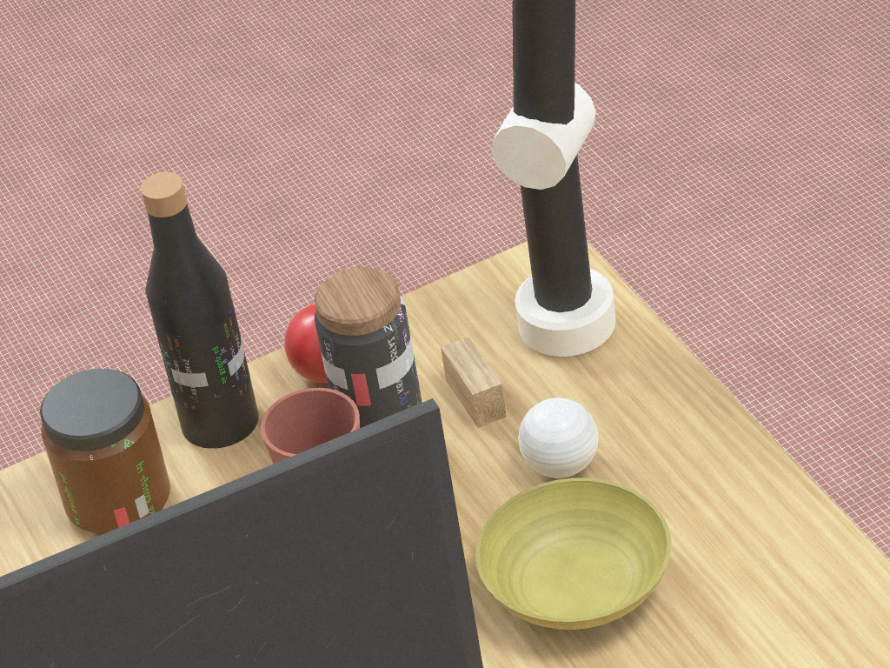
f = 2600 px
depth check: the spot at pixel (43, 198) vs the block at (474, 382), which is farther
spot at pixel (43, 198)
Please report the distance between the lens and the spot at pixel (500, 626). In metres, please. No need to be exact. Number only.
1.8
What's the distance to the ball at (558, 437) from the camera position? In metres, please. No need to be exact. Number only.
1.9
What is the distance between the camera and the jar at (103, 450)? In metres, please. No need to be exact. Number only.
1.9
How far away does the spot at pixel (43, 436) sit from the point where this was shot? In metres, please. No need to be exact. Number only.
1.9
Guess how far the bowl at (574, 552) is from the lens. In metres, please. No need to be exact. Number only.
1.8
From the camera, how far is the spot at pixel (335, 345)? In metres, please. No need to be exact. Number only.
1.8
